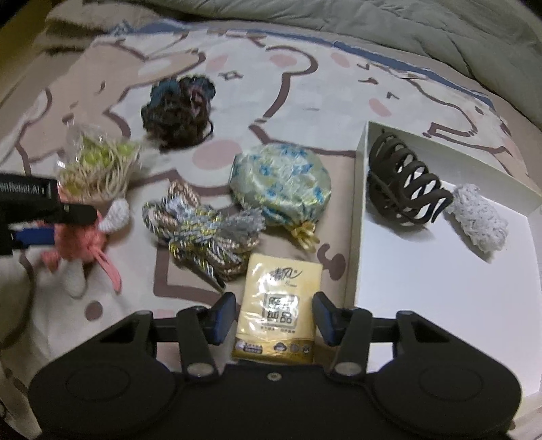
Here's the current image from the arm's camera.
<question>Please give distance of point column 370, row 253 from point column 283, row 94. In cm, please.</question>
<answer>22.9</answer>
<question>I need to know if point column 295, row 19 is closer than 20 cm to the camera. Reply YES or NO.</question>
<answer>NO</answer>
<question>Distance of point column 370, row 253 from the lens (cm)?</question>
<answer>20.9</answer>
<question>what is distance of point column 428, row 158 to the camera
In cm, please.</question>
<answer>23.2</answer>
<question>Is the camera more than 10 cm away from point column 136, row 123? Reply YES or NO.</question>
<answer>YES</answer>
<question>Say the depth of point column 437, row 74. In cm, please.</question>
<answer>39.6</answer>
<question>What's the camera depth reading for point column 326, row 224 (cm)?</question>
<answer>21.9</answer>
